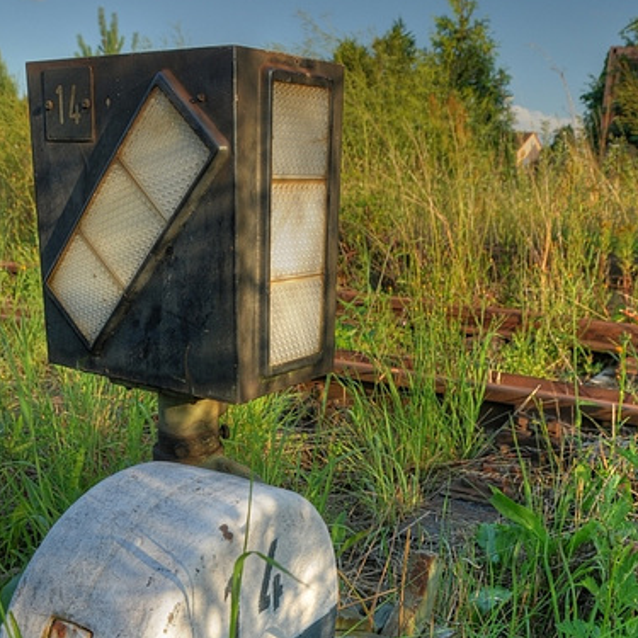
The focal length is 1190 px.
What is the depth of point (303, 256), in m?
1.273
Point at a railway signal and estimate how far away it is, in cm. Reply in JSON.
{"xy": [176, 538], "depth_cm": 109.2}
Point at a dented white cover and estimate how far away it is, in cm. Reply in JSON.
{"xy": [155, 606], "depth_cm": 104.4}
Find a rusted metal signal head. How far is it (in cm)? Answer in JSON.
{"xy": [187, 215], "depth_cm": 116.4}
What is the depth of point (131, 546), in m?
1.085
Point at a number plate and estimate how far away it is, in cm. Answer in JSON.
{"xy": [68, 104], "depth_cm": 121.5}
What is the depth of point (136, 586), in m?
1.056
